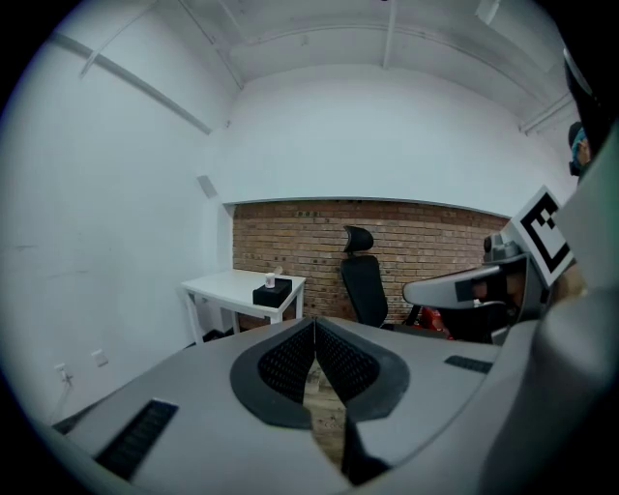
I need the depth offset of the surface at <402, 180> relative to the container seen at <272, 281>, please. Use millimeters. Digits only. 183
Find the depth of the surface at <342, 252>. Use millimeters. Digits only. 1198
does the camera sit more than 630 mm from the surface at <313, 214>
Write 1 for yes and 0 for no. 1
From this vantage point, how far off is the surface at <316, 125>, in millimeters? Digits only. 1050
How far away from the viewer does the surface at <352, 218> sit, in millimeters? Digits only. 1173
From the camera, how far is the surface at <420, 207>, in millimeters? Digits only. 1052
